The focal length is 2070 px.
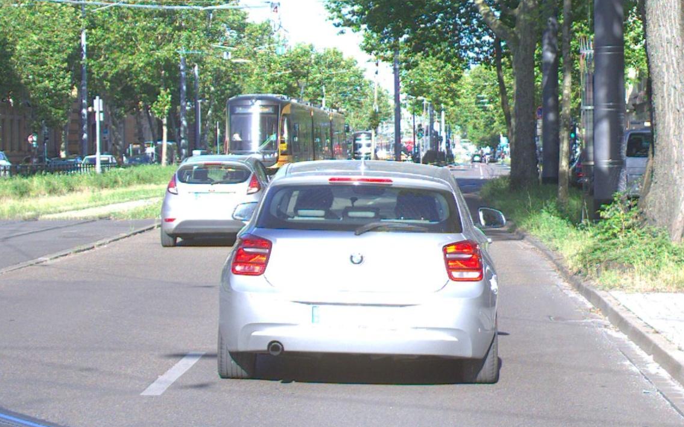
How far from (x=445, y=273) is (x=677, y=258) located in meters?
10.3

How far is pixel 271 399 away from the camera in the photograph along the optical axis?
474 inches

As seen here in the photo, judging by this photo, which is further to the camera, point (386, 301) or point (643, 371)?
point (643, 371)

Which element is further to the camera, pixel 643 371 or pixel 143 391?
pixel 643 371

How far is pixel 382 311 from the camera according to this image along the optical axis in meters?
12.0

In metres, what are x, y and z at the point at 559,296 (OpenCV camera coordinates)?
(2.22, 0.84, 21.06)

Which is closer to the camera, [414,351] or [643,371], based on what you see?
[414,351]

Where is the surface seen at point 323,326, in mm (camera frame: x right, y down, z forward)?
(-112, 672, 12362)

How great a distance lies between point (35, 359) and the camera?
13965 mm

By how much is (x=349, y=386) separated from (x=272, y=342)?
0.72m

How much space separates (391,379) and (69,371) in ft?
7.25

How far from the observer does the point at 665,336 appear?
51.0ft

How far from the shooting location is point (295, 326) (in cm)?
1200

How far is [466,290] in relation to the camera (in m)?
12.0

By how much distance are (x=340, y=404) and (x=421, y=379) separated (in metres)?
1.44

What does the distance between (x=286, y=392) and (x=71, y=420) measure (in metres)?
1.67

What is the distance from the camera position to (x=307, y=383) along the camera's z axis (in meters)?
12.8

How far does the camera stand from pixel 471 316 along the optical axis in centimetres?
1199

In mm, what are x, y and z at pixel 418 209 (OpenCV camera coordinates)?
(457, -21, 12350)

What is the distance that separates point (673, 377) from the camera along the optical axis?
1337 cm

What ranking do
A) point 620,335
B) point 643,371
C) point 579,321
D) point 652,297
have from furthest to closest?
point 652,297 > point 579,321 > point 620,335 > point 643,371

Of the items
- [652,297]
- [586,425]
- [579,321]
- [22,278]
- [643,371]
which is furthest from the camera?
[22,278]

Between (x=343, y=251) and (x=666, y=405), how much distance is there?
2.07 meters
